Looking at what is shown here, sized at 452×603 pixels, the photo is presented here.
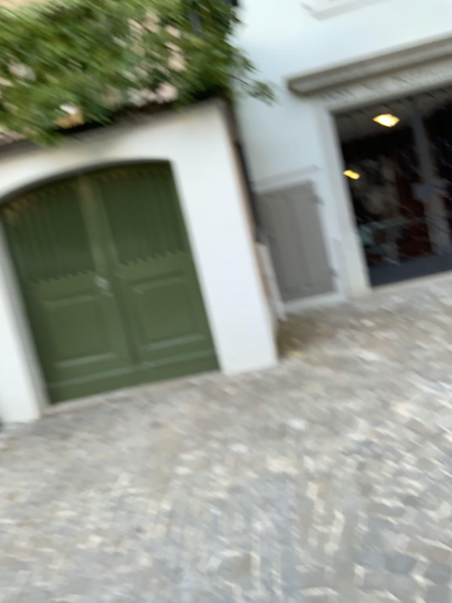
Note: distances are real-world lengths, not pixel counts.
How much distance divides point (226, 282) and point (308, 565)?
8.08 ft

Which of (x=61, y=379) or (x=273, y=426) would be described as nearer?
(x=273, y=426)

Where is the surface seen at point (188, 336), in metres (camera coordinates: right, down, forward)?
(-0.31, 0.36, 4.32)

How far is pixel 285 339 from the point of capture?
4.40 meters

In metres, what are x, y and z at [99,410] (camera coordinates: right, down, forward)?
(-0.97, 0.89, 3.93)

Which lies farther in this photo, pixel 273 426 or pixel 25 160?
pixel 25 160

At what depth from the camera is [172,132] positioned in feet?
12.9

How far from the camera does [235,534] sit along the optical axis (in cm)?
210

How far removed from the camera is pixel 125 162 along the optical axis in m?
4.10

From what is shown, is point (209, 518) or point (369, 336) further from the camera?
point (369, 336)

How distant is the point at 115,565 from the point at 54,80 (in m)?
3.23

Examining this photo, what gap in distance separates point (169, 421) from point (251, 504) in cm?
119

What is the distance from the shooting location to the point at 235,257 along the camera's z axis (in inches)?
158

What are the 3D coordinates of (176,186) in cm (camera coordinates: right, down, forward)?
(-38, -86, 403)

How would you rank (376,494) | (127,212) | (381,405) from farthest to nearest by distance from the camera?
(127,212), (381,405), (376,494)

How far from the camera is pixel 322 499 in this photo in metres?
2.18

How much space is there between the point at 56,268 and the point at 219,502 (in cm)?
272

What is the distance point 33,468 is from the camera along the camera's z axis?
3.19 meters

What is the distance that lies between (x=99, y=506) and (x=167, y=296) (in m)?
2.04

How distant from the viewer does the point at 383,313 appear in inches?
172

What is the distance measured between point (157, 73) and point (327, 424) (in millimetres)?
2714

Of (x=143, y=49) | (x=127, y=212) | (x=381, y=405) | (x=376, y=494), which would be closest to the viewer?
(x=376, y=494)

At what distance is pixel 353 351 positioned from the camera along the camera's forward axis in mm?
3697
